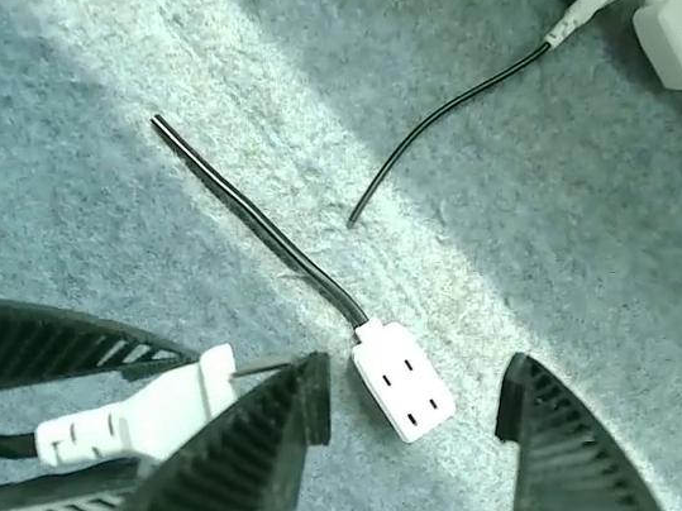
range to the spot at pixel (418,110) (cm) ... 26.3
range to the white outlet socket near (401,387) (cm) ... 25.1
range to the spot at pixel (27,34) (cm) ... 24.4
